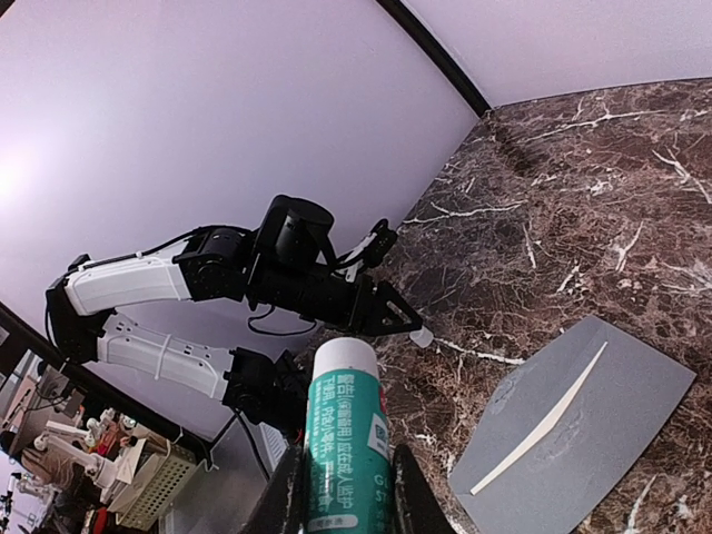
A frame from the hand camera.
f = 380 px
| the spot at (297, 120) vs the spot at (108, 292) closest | The spot at (108, 292). |
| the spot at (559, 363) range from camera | 31.9 cm. |
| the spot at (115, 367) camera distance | 64.7 cm. |
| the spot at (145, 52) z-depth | 56.2 cm. |
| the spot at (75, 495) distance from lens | 214.7 cm. |
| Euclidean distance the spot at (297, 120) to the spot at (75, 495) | 330.5 cm. |
